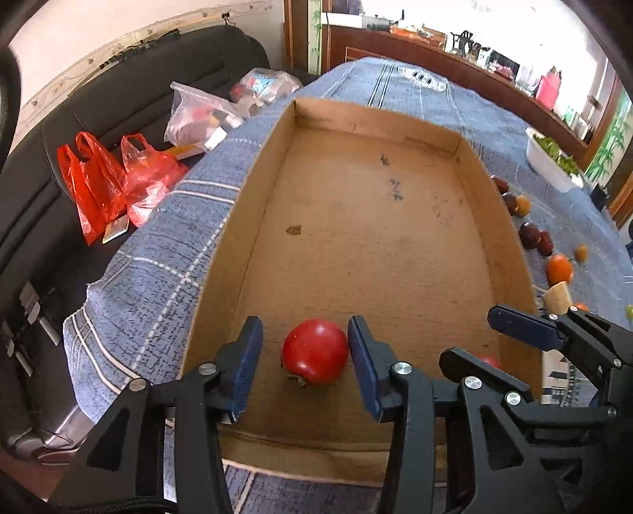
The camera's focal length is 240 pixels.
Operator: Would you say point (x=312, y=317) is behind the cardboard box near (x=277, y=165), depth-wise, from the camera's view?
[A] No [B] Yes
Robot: [A]
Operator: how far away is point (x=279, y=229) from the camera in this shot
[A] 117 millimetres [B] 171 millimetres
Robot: [B]
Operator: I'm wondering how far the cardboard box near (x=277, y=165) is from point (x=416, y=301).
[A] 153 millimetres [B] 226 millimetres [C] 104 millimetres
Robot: [A]
